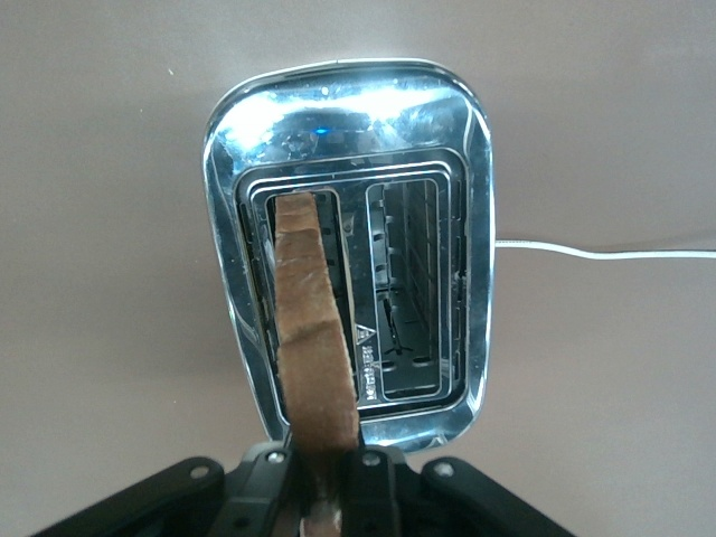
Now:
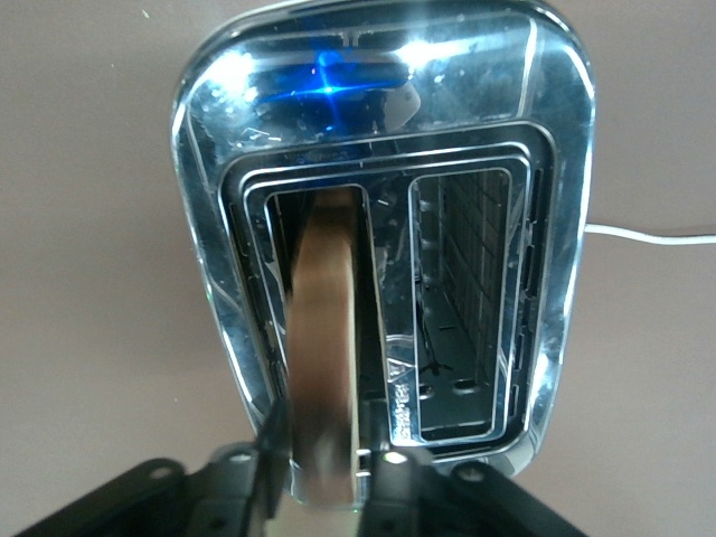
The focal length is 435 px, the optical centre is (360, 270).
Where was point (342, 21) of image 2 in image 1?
[319, 82]
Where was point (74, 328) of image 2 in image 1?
[88, 333]
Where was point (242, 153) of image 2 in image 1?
[251, 167]
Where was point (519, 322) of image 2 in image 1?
[455, 298]
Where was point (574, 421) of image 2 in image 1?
[535, 423]
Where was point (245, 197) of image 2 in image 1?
[251, 198]
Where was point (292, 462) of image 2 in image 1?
moved
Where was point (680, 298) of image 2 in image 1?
[616, 306]
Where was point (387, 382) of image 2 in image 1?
[355, 344]
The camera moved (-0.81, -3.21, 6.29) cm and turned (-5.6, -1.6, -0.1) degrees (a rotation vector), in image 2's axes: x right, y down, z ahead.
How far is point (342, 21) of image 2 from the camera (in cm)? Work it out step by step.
In image 1: (319, 82)
Lens distortion: small
Without the rotation = (319, 82) rotated by (5.6, 1.6, 0.1) degrees = (330, 30)
Disparity in x = 330 - 342 = -12 px
Pixels from centre = 330 - 360 = -30 px
Depth = (focal length * move right - pixels from centre * move ahead) / disparity = (435 * (-0.81) - (-30) * 6.29) / (-12) = (-352.35 - (-188.7)) / (-12) = -163.65 / (-12) = 13.6 cm
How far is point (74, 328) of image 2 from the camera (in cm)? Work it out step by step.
In image 1: (88, 333)
Lens distortion: small
Without the rotation = (88, 333) rotated by (5.6, 1.6, 0.1) degrees = (107, 289)
Disparity in y = 289 - 328 = -39 px
Pixels from centre = 289 - 270 = 19 px
Depth = (focal length * move down - pixels from centre * move ahead) / disparity = (435 * (-3.21) - 19 * 6.29) / (-39) = (-1396.35 - 119.51) / (-39) = -1515.86 / (-39) = 38.9 cm
